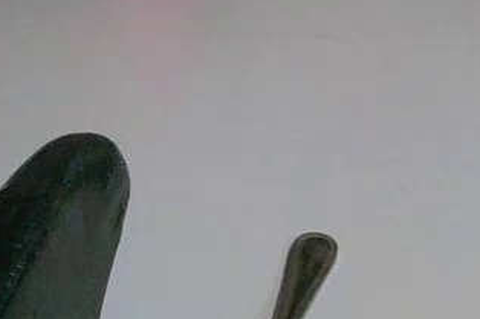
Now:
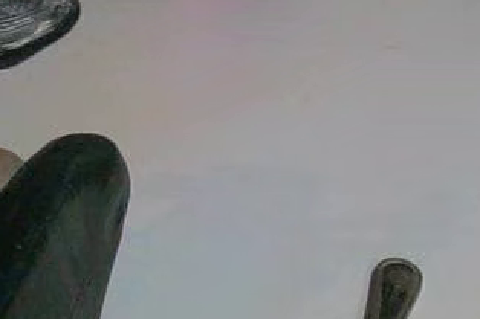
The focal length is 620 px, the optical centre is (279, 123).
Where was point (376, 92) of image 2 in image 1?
[305, 79]
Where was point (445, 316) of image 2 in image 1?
[357, 283]
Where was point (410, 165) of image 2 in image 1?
[333, 146]
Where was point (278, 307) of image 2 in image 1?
[197, 286]
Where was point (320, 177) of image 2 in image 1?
[244, 162]
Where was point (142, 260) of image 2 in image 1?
hidden
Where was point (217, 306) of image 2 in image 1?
[137, 288]
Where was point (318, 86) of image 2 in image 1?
[248, 76]
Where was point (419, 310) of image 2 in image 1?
[333, 279]
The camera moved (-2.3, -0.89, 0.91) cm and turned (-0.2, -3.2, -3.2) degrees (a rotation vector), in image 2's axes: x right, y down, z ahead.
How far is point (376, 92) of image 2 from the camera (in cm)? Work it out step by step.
In image 1: (305, 79)
Lens distortion: small
With the camera's turn undone = (305, 79) rotated by (0.2, 3.2, 3.2) degrees = (342, 79)
Shift in x = 342 - 376 = -34 px
Pixels from centre = 342 - 279 = 63 px
Depth = (focal length * move right - pixels from centre * move ahead) / shift = (620 * (-2.3) - 63 * 0.91) / (-34) = (-1426 - 57.33) / (-34) = -1483.33 / (-34) = 43.6 cm
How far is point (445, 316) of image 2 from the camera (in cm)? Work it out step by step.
In image 1: (357, 283)
Lens distortion: small
With the camera's turn undone = (357, 283) rotated by (0.2, 3.2, 3.2) degrees = (383, 287)
Shift in x = 383 - 445 = -62 px
Pixels from centre = 383 - 279 = 104 px
Depth = (focal length * move right - pixels from centre * move ahead) / shift = (620 * (-2.3) - 104 * 0.91) / (-62) = (-1426 - 94.64) / (-62) = -1520.64 / (-62) = 24.5 cm
